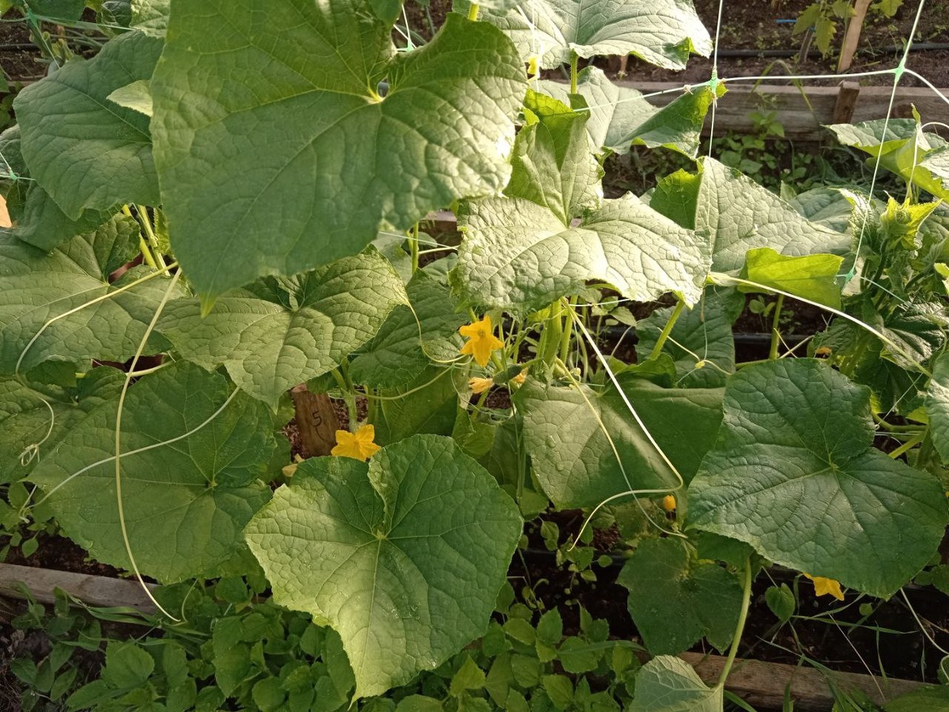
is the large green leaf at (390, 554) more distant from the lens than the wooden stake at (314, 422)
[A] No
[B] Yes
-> [A] No
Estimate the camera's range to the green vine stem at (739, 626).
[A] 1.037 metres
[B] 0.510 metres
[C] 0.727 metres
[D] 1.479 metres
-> [C] 0.727 metres
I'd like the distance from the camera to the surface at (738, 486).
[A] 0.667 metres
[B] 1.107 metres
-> [A] 0.667 metres
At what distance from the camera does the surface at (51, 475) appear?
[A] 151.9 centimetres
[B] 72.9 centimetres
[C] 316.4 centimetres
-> [B] 72.9 centimetres
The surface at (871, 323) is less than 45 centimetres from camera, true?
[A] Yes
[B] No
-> [B] No
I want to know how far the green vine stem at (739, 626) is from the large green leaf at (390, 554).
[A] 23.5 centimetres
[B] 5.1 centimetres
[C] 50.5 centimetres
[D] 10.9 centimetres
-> [A] 23.5 centimetres
